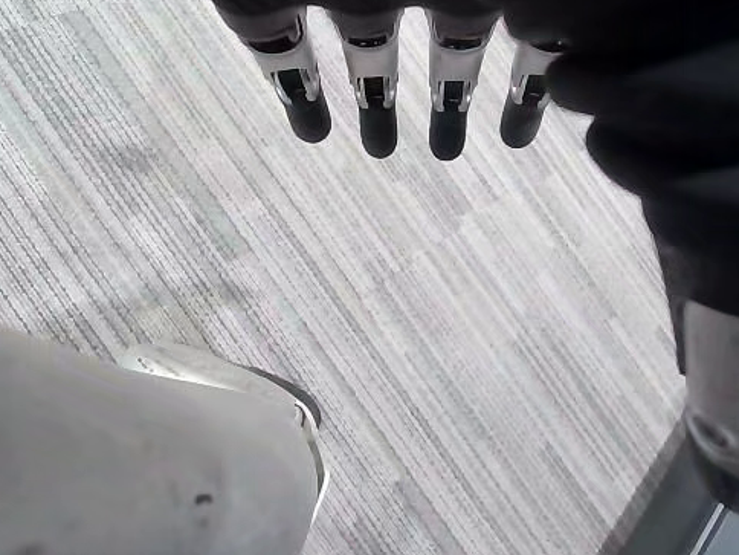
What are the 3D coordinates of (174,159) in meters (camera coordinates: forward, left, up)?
(0.578, 0.222, 0.137)

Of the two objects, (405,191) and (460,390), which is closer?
(460,390)

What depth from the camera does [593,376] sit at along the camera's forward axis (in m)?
0.673

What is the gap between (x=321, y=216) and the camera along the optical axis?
0.612m

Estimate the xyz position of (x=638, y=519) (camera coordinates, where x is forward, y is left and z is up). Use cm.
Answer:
(63.1, -38.0, -34.0)

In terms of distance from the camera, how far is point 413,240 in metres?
0.645

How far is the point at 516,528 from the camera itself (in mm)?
575

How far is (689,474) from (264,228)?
662mm

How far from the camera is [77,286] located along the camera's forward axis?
1.696 ft

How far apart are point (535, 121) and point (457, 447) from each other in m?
0.502

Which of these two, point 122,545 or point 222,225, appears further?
point 222,225

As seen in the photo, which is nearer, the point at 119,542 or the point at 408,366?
the point at 119,542

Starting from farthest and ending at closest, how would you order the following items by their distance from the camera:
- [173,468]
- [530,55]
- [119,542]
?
[173,468] > [119,542] > [530,55]

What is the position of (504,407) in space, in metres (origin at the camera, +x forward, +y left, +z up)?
(0.617, -0.183, -0.174)

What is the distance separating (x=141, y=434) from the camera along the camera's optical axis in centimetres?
17.0

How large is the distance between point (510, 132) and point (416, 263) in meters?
0.468

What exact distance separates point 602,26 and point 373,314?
550 millimetres

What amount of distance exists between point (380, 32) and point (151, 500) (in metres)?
0.160

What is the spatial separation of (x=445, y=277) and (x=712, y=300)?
22.85 inches

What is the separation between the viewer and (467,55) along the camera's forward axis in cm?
13.1

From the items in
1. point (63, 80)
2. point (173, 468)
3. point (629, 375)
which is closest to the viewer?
point (173, 468)

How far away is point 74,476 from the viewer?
14.1cm

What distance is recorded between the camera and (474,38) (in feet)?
0.401
